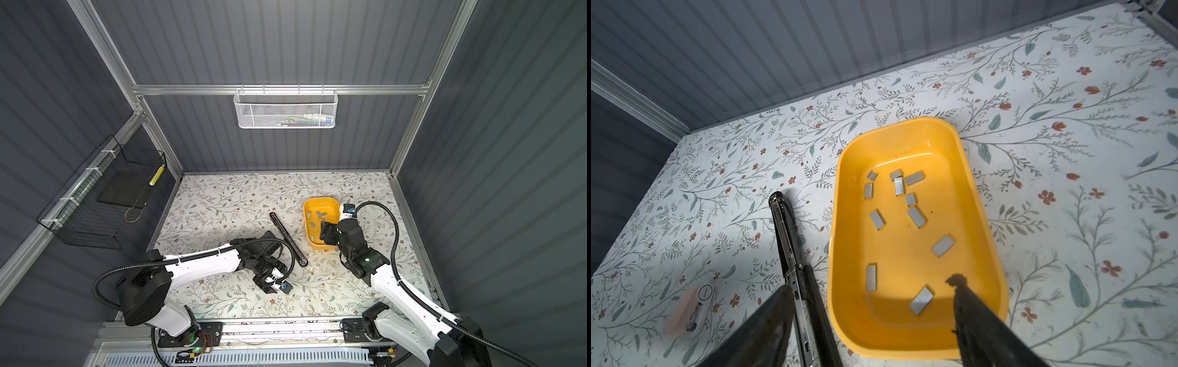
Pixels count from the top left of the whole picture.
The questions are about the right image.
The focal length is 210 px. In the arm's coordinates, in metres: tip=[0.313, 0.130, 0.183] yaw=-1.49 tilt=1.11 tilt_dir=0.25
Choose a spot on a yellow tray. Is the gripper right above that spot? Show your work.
Yellow tray: at (842, 190)
Spot straight below the gripper: (921, 317)
Error right in the picture ≈ -0.080 m
Error up in the picture ≈ 0.135 m
Picture right, in the arm's axes = (cos(yaw), sin(yaw)) = (cos(-1.49), sin(-1.49)) = (0.081, -0.997)
Picture up, in the arm's axes = (-sin(yaw), cos(yaw)) = (0.997, 0.081)
Move = error right * picture right + error up * picture up = -0.080 * (0.081, -0.997) + 0.135 * (0.997, 0.081) = (0.128, 0.091) m
Target = tip + move = (0.313, 0.130) + (0.128, 0.091) = (0.441, 0.221) m
Length of the move = sqrt(0.128^2 + 0.091^2) = 0.157 m
Lined up (within 0.02 m)? 0.157 >= 0.02, so no
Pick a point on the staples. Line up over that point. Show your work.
Staples: at (917, 217)
Spot straight below the gripper: (921, 317)
Error right in the picture ≈ 0.009 m
Error up in the picture ≈ 0.109 m
Picture right, in the arm's axes = (cos(yaw), sin(yaw)) = (cos(-1.49), sin(-1.49)) = (0.081, -0.997)
Picture up, in the arm's axes = (-sin(yaw), cos(yaw)) = (0.997, 0.081)
Move = error right * picture right + error up * picture up = 0.009 * (0.081, -0.997) + 0.109 * (0.997, 0.081) = (0.109, 0.000) m
Target = tip + move = (0.313, 0.130) + (0.109, 0.000) = (0.422, 0.130) m
Length of the move = sqrt(0.109^2 + 0.000^2) = 0.109 m
Lined up before moving (within 0.02 m)? 0.109 >= 0.02, so no
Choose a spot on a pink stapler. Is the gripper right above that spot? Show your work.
Pink stapler: at (689, 312)
Spot straight below the gripper: (921, 317)
Error right in the picture ≈ -0.339 m
Error up in the picture ≈ 0.012 m
Picture right, in the arm's axes = (cos(yaw), sin(yaw)) = (cos(-1.49), sin(-1.49)) = (0.081, -0.997)
Picture up, in the arm's axes = (-sin(yaw), cos(yaw)) = (0.997, 0.081)
Move = error right * picture right + error up * picture up = -0.339 * (0.081, -0.997) + 0.012 * (0.997, 0.081) = (-0.015, 0.339) m
Target = tip + move = (0.313, 0.130) + (-0.015, 0.339) = (0.298, 0.469) m
Length of the move = sqrt((-0.015)^2 + 0.339^2) = 0.339 m
Lined up (within 0.02 m)? 0.339 >= 0.02, so no
